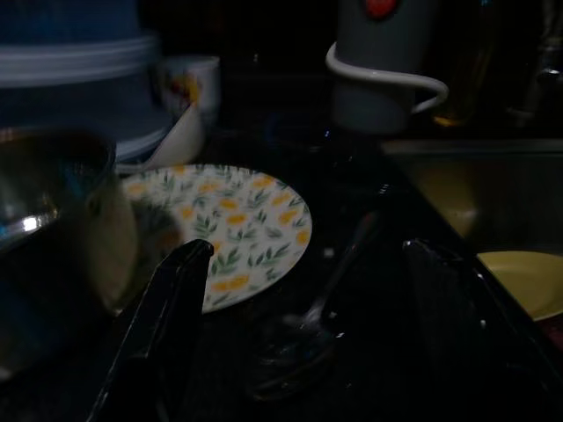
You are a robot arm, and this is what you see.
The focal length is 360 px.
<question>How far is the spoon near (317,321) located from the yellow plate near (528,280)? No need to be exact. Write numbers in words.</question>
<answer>Thirty-seven centimetres.</answer>
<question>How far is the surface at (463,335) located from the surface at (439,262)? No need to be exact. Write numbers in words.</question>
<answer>Two centimetres.</answer>
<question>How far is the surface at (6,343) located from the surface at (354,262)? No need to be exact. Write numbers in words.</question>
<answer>Twenty centimetres.</answer>
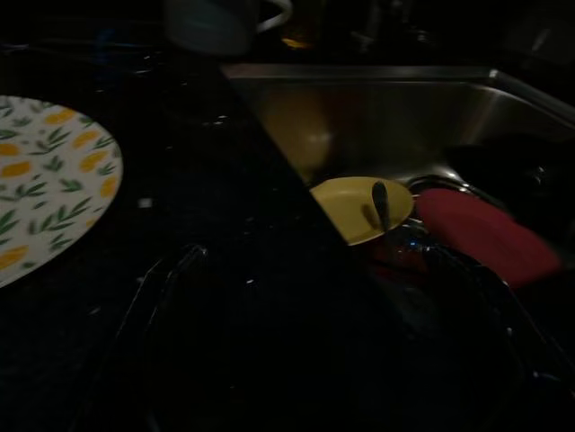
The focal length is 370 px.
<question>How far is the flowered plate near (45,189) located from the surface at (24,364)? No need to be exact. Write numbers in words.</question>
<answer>Eleven centimetres.</answer>
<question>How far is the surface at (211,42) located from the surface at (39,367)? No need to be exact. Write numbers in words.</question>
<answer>Thirty-six centimetres.</answer>
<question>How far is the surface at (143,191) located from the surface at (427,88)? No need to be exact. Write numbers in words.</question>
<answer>Forty-nine centimetres.</answer>
